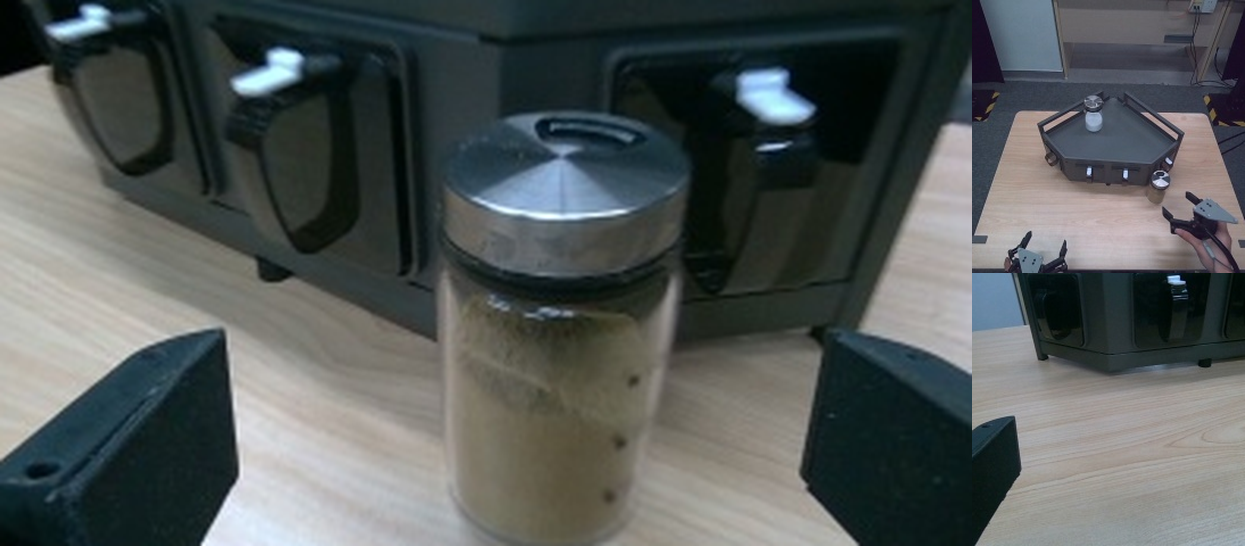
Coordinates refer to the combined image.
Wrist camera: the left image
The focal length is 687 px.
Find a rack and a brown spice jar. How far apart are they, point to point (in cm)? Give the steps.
Rack: at (501, 1), depth ≈ 15.2 cm
Brown spice jar: at (558, 365), depth ≈ 14.0 cm
Gap across the image ≈ 8.1 cm
Depth gap = 15.2 - 14.0 = 1.2 cm
Straight-line distance = sqrt(gap across the image^2 + depth gap^2) = sqrt(8.1^2 + 1.2^2) = 8.2 cm
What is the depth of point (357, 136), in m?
0.196
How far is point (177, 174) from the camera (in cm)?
27.7
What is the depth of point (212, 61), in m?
0.227
